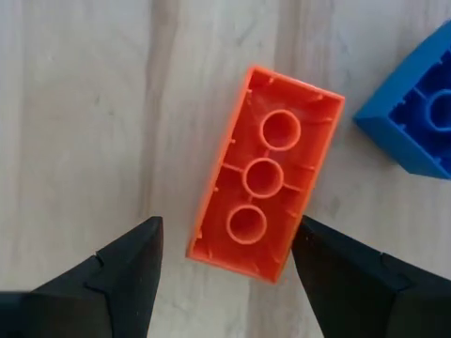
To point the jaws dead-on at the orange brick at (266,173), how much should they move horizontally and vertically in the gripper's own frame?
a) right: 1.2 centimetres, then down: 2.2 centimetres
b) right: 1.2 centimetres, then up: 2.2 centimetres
b) right: 1.2 centimetres, then up: 2.2 centimetres

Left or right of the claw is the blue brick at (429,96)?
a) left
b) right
b) right

